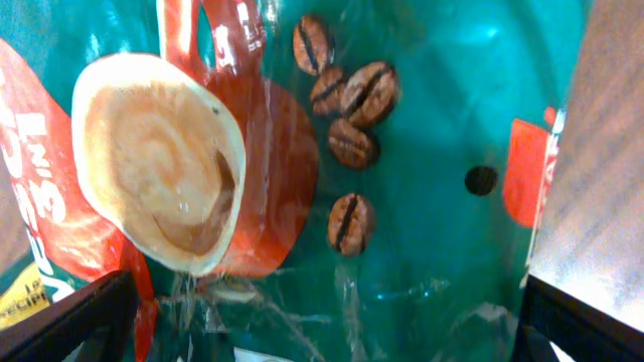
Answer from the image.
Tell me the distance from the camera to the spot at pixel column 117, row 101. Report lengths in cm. 7.4 centimetres or so.
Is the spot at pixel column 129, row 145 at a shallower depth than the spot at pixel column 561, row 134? Yes
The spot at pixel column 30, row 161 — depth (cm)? About 8.6 centimetres.
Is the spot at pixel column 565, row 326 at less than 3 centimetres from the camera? No
